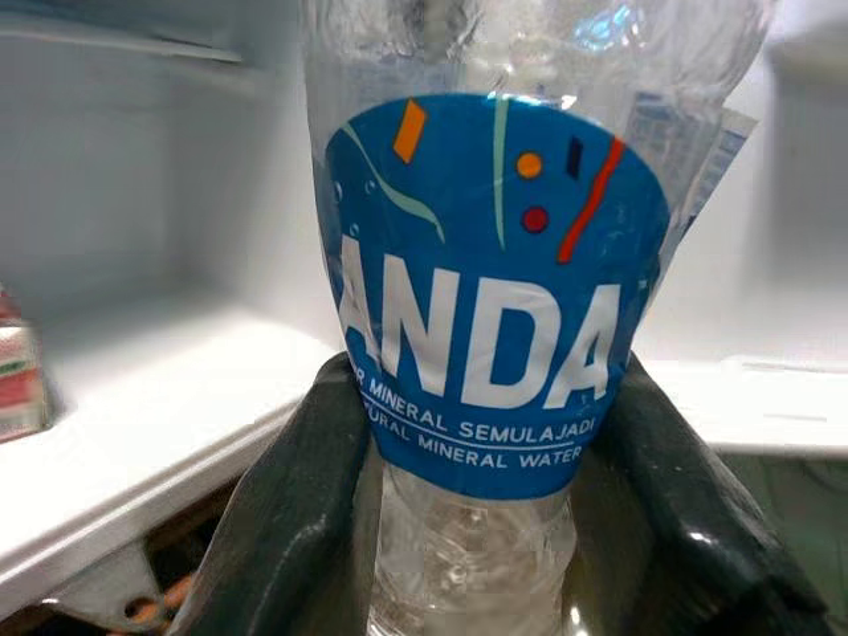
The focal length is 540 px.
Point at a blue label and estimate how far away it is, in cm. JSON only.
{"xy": [510, 358], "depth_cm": 6.0}
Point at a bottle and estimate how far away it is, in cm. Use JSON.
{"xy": [490, 297], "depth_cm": 5.8}
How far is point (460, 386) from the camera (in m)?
0.06
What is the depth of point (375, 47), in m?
0.06
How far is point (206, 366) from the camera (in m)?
0.34
